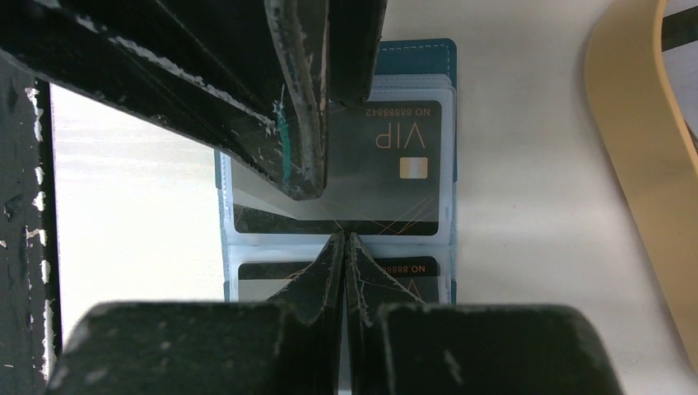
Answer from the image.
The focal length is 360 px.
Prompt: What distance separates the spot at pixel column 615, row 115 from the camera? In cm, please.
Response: Approximately 12.7 centimetres.

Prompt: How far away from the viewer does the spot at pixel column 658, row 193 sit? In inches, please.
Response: 4.8 inches.

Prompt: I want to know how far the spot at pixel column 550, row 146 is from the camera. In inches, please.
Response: About 5.9 inches.

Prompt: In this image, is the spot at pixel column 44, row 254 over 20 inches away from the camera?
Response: no

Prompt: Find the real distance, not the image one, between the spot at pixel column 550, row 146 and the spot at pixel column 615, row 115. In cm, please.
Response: 2.6 centimetres

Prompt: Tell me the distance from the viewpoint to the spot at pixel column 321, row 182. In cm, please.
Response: The spot at pixel column 321, row 182 sits about 10.0 centimetres away.

